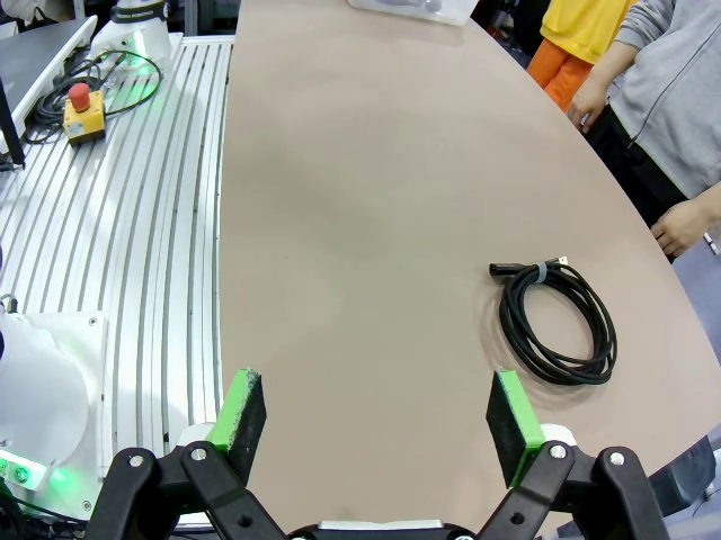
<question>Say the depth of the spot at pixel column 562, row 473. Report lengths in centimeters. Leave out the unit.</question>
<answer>8.5</answer>
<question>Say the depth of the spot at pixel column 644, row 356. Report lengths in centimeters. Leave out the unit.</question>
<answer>37.5</answer>
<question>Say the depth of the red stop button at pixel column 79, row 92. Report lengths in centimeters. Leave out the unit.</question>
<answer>50.9</answer>
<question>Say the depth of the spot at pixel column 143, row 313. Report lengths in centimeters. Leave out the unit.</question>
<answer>44.2</answer>
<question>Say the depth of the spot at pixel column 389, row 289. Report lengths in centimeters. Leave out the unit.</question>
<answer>35.4</answer>
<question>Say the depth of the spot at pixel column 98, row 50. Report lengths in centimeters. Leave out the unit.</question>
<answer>66.4</answer>
